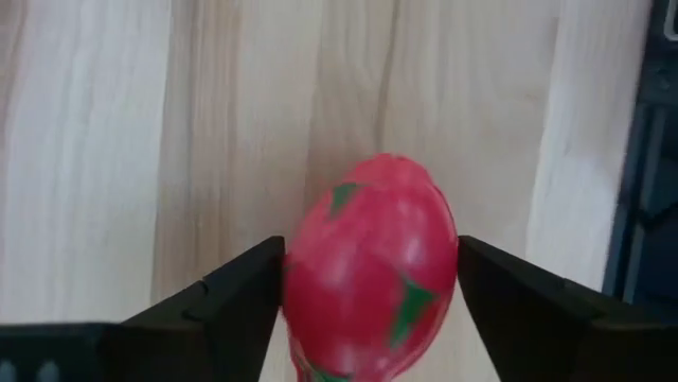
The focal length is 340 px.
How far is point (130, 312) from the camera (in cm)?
11.1
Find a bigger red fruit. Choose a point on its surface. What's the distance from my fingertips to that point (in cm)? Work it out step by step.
Where the fingertips would meet: at (373, 254), depth: about 11.0 cm
Bigger red fruit: at (371, 259), depth: about 8.2 cm
Ahead = object depth - fingertip depth = 8.2 - 11.0 = -2.8 cm
Right of the fingertips: about -0.3 cm
Down from the fingertips: about -0.4 cm
Total distance = sqrt(ahead^2 + right^2 + down^2) = sqrt((-2.8)^2 + (-0.3)^2 + (-0.4)^2) = 2.8 cm
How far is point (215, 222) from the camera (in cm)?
11.4
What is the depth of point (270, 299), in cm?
9.1
